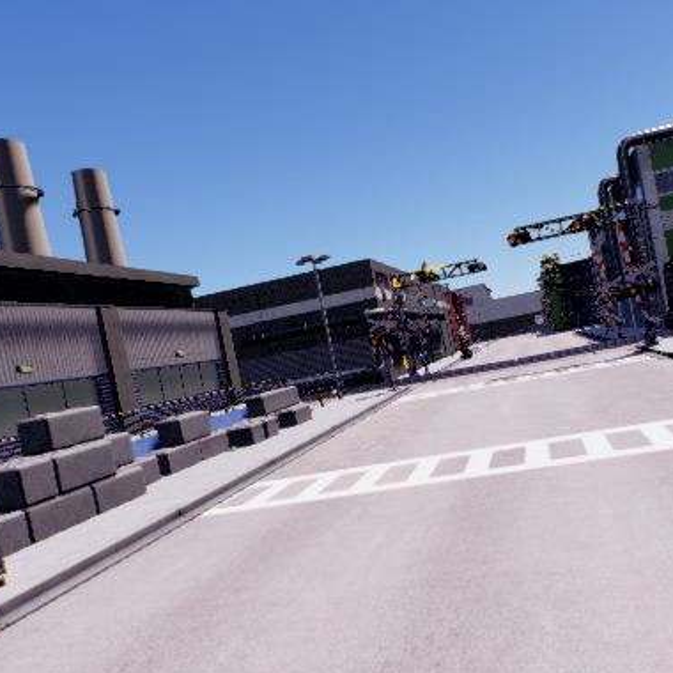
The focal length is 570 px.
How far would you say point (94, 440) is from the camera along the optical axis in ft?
58.7

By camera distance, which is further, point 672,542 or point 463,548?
point 463,548

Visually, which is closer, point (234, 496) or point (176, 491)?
point (234, 496)

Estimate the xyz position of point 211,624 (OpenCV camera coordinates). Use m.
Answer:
(-1.59, 3.82, 7.74)

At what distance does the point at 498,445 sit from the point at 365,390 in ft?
87.9

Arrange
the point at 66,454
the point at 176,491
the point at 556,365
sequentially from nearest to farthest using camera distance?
the point at 66,454 → the point at 176,491 → the point at 556,365

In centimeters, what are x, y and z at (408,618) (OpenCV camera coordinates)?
(85, 330, 644)

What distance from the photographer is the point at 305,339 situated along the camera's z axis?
52595 mm

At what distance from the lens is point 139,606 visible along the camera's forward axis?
910cm

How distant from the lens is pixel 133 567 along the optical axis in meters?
11.3

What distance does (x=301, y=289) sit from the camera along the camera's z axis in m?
52.6

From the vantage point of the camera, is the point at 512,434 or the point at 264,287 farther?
the point at 264,287

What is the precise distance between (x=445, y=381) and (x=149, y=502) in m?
25.7

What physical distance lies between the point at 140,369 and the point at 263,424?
537cm

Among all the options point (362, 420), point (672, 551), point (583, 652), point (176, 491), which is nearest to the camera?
point (583, 652)

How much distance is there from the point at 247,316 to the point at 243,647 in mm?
48404

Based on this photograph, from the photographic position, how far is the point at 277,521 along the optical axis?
39.9ft

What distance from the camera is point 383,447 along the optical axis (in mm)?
18378

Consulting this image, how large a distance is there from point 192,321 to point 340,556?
21.1 metres

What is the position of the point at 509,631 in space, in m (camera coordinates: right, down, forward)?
(1.80, 3.08, 5.59)

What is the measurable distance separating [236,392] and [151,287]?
1338 centimetres

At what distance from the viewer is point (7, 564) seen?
41.9ft

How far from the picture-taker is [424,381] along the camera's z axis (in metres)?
39.9
